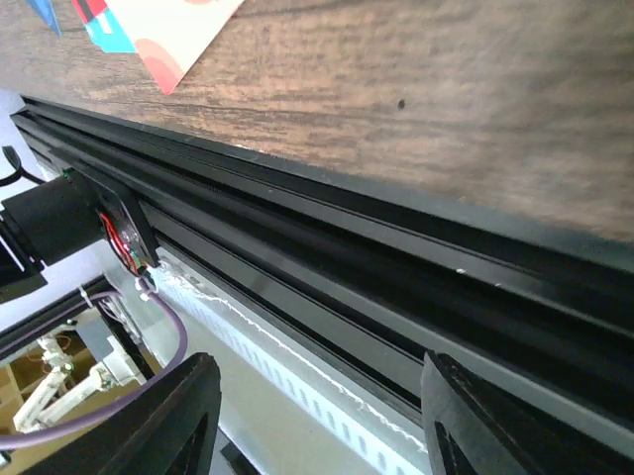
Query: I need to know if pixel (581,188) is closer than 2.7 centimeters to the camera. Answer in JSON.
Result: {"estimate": false}
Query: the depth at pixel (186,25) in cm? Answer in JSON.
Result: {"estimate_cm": 12.2}
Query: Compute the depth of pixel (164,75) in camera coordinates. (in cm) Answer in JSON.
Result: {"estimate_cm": 15.0}
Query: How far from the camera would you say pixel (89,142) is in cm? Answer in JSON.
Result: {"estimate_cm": 32.2}
